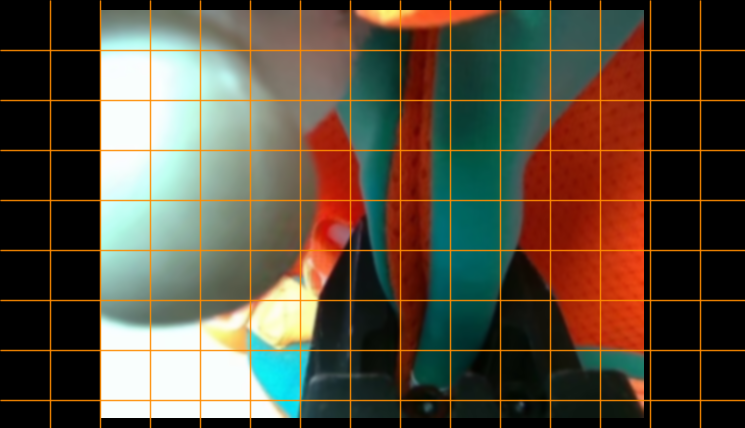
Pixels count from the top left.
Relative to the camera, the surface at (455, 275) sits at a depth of 3 inches.
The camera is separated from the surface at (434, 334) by 3 inches.
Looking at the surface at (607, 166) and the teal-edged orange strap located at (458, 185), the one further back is the surface at (607, 166).
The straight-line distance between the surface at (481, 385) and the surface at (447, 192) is 1 inch.
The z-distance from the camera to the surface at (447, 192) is 3 inches.
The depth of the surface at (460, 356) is 3 inches.
